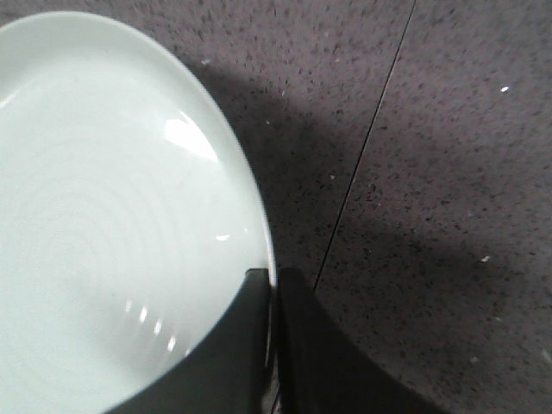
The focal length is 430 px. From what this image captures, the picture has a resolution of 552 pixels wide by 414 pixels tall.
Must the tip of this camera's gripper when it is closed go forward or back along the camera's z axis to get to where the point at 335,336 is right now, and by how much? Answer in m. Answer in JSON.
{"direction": "back", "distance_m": 0.038}

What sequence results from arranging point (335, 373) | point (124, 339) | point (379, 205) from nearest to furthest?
point (335, 373)
point (124, 339)
point (379, 205)

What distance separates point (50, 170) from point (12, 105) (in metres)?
0.031

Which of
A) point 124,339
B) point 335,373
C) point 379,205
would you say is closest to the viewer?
point 335,373

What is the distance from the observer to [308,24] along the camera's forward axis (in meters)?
0.250

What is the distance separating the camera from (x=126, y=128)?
6.14 inches

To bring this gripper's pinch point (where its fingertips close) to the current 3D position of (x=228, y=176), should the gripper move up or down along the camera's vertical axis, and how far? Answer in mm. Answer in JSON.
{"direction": "up", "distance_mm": 36}

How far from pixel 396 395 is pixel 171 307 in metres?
0.101

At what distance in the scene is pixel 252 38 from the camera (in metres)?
0.248

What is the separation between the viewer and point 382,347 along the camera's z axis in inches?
8.97

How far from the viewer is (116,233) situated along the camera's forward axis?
15.4cm

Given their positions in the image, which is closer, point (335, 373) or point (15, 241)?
point (335, 373)

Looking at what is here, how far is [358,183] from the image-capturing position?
0.239 m

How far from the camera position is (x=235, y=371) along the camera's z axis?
69 millimetres

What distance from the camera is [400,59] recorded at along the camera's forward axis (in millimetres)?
249

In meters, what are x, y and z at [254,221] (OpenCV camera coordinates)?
(-0.007, 0.009, 0.140)

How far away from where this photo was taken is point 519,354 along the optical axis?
229 millimetres

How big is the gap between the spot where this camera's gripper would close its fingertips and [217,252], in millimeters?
34

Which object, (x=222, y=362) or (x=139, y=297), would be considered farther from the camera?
(x=139, y=297)

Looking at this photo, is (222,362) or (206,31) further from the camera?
(206,31)

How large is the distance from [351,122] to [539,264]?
0.424ft

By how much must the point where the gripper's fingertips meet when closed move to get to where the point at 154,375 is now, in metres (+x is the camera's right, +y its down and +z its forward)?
(-0.042, 0.032, 0.024)

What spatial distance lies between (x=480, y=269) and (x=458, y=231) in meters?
0.023

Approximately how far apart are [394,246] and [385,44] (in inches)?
4.62

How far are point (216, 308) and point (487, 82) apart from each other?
0.205m

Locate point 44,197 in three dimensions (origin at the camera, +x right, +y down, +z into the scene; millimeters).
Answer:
(-87, 2, 160)

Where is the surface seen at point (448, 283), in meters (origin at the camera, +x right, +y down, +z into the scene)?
(0.093, 0.049, 0.233)
